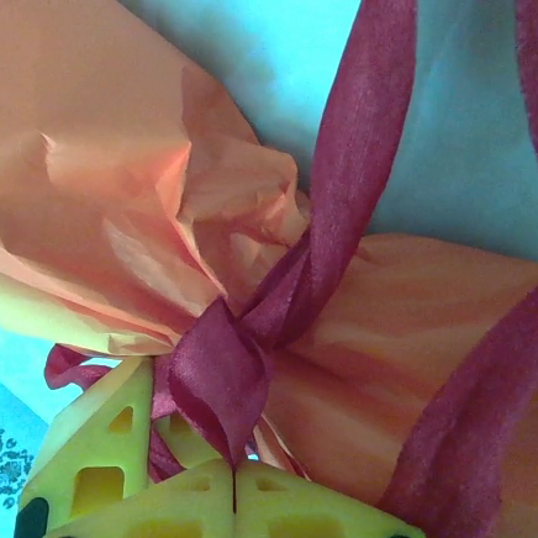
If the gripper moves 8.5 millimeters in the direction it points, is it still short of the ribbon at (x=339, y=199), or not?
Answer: yes
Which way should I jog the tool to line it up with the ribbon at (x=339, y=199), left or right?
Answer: Should be right.
